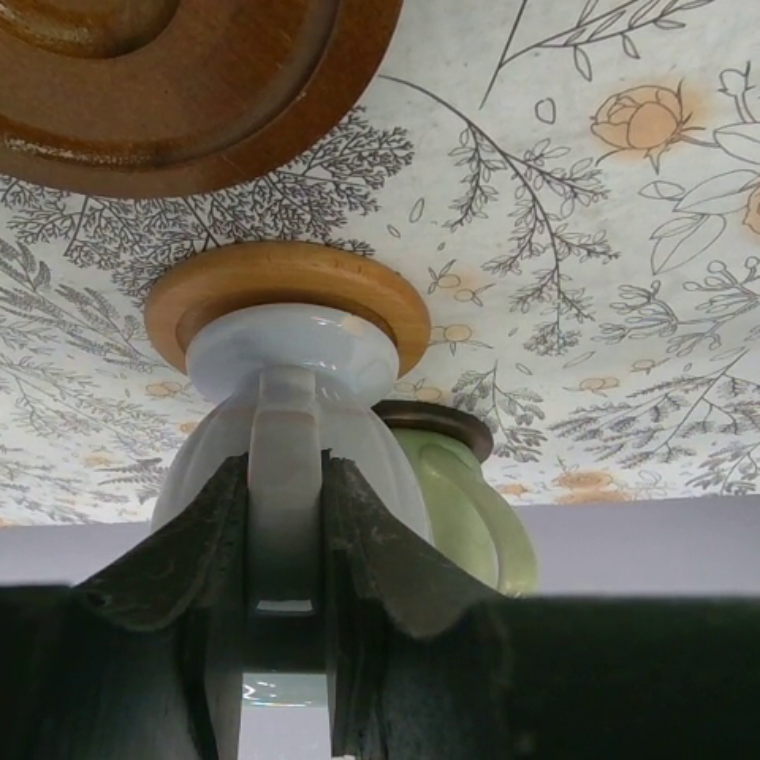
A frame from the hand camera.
[INFO] finger-to-dark coaster near (436, 425) gap: 14 centimetres
[INFO] L/R of the pale green cup near (463, 499) w.r.t. gripper: right
[INFO] jaw tip to the tan coaster near (288, 293) distance: 6 centimetres
[INFO] gripper tip distance to the light blue cup near (288, 380): 4 centimetres
[INFO] the pale green cup near (463, 499) forward separation from the jaw tips along the approach axis: 4 centimetres
